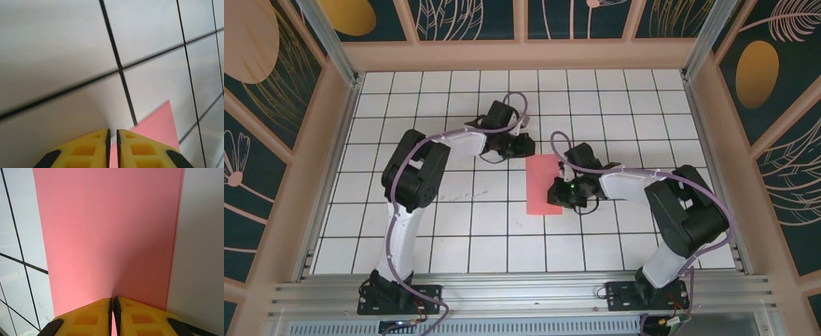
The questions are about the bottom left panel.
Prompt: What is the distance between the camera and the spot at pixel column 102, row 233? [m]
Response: Approximately 0.083 meters.

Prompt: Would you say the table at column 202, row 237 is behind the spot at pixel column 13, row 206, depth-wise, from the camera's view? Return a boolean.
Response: False

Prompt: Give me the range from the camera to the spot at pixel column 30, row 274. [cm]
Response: Approximately 15.2 centimeters.

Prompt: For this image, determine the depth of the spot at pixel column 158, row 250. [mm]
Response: Approximately 67 millimeters.

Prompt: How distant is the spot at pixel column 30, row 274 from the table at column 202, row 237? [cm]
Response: Approximately 16.2 centimeters.

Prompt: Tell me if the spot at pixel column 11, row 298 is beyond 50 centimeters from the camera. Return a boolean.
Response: False

